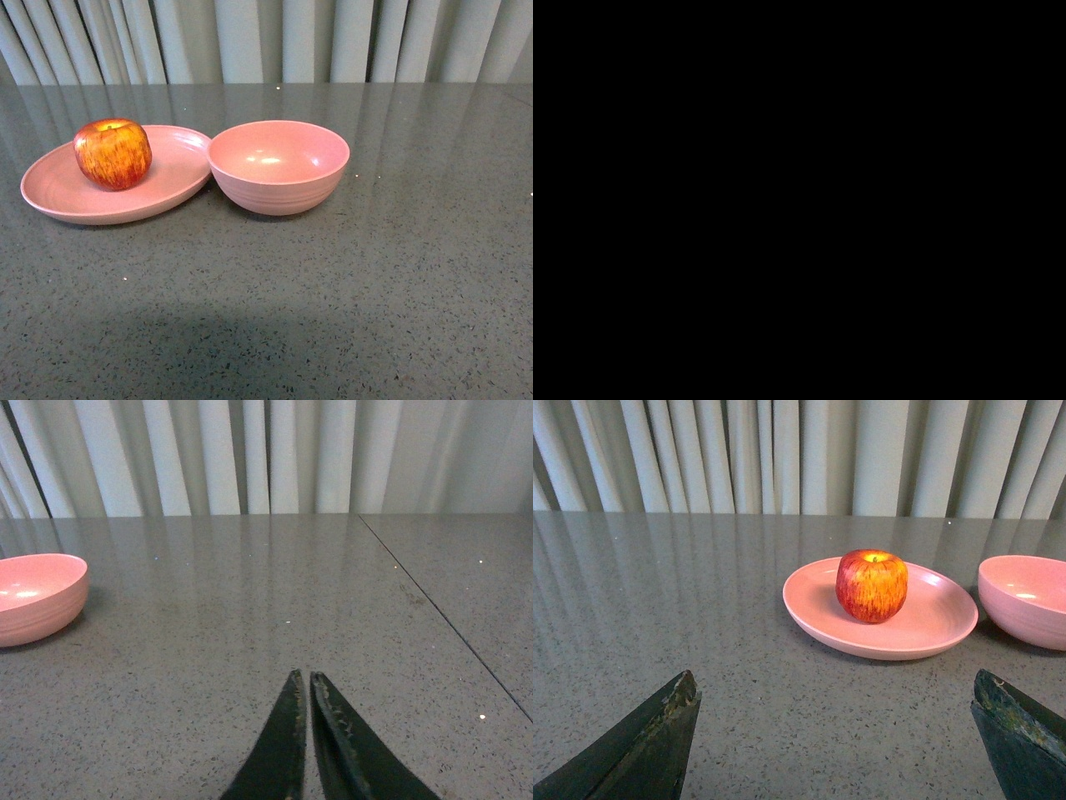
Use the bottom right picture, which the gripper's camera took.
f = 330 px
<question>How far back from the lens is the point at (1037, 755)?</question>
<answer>75 mm</answer>
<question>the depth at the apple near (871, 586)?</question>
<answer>300 mm</answer>
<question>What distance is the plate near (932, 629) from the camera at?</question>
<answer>329 mm</answer>
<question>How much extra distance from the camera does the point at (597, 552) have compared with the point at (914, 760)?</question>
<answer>308 mm</answer>
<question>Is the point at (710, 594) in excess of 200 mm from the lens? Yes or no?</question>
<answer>yes</answer>
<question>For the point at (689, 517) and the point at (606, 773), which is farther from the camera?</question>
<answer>the point at (689, 517)</answer>
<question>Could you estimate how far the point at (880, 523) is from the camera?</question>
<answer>668 mm</answer>
